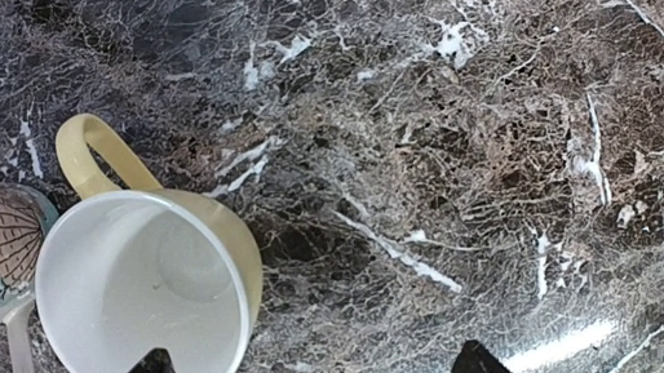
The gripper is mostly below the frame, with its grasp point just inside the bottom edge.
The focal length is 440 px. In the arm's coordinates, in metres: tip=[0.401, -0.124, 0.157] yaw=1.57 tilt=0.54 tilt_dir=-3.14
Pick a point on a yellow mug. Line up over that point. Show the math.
Yellow mug: pixel (149, 266)
Spot straight below the gripper: (314, 268)
Error right in the picture ~ -0.088 m
Error up in the picture ~ 0.001 m
Picture right, in the arm's axes = (cos(yaw), sin(yaw)) = (cos(1.57), sin(1.57)) = (0.001, 1.000)
Picture up, in the arm's axes = (-sin(yaw), cos(yaw)) = (-1.000, 0.001)
Move = error right * picture right + error up * picture up = -0.088 * (0.001, 1.000) + 0.001 * (-1.000, 0.001) = (-0.001, -0.088) m
New position = tip + move = (0.401, -0.124) + (-0.001, -0.088) = (0.400, -0.212) m
Distance to move = sqrt((-0.001)**2 + (-0.088)**2) = 0.088 m
Already lined up (within 0.02 m)? 0.088 >= 0.02, so no
